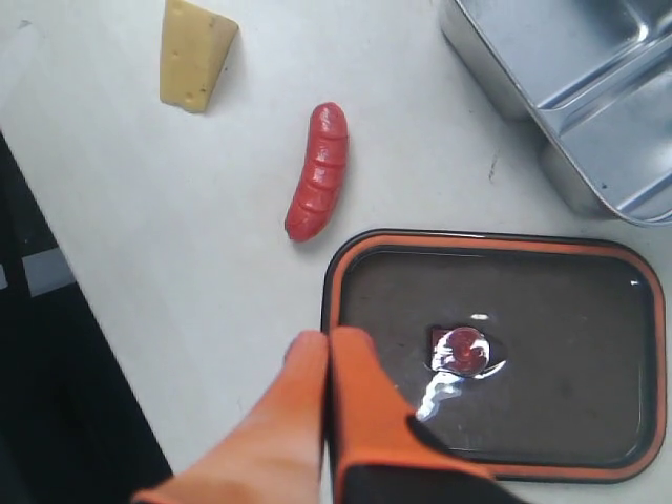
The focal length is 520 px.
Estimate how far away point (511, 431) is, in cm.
33.9
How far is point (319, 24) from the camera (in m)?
0.371
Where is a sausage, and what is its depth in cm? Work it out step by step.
Position in the image: (322, 175)
Opposite edges: (304, 241), (337, 106)
Size in the image = √((337 - 304)² + (241 - 106)²) = 139 px
Real size ≈ 9.2 cm
Distance = focal length × real size / size in the image = 520 × 9.2 / 139 = 34.4 cm
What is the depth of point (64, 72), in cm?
36.9
